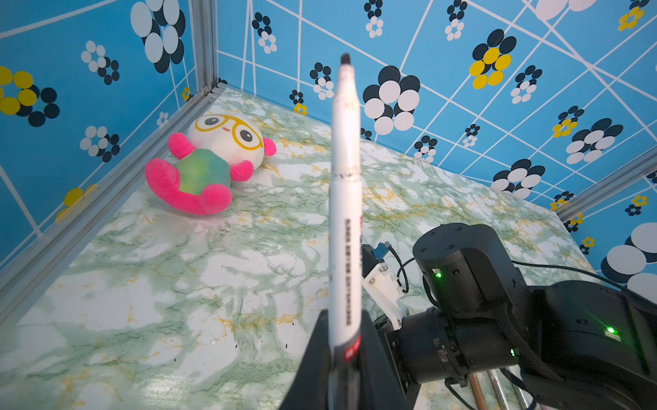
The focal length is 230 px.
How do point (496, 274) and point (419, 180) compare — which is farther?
point (419, 180)

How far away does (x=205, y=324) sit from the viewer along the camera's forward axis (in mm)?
278

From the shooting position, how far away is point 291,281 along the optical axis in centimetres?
34.4

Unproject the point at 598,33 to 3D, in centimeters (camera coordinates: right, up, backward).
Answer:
(54.7, 31.4, -49.1)

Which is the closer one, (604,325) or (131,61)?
(604,325)

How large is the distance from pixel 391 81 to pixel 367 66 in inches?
2.80

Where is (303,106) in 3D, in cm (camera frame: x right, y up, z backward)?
(-11.1, 21.6, -63.7)

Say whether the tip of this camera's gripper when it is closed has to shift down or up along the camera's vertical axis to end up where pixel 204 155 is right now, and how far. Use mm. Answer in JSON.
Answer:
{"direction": "up", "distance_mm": 100}

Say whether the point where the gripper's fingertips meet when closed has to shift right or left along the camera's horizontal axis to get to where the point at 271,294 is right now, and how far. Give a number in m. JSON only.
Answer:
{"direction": "left", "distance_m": 0.100}

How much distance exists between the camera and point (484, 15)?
48.7 cm

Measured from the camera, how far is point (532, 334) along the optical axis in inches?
6.98

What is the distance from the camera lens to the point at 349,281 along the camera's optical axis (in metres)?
0.08

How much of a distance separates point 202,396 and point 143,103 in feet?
1.47

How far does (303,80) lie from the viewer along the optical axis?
592 millimetres

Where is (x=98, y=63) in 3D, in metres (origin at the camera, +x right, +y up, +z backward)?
(-0.339, 0.162, -0.317)

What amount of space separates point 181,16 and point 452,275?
61.8 centimetres

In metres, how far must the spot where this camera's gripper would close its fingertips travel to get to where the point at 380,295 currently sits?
0.18

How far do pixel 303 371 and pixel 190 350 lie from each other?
282 millimetres

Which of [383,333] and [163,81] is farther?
[163,81]

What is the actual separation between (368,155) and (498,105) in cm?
36.1

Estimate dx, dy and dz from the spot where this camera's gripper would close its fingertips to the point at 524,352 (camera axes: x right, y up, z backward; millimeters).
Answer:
(132, -60, -73)

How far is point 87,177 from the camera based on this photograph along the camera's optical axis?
35.1cm

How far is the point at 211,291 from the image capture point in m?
0.30

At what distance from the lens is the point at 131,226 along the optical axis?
0.31 m

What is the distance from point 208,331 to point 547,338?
1.097 ft

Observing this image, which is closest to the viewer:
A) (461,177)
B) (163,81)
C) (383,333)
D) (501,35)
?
(383,333)

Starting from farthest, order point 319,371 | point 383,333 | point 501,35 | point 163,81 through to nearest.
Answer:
point 501,35, point 163,81, point 383,333, point 319,371
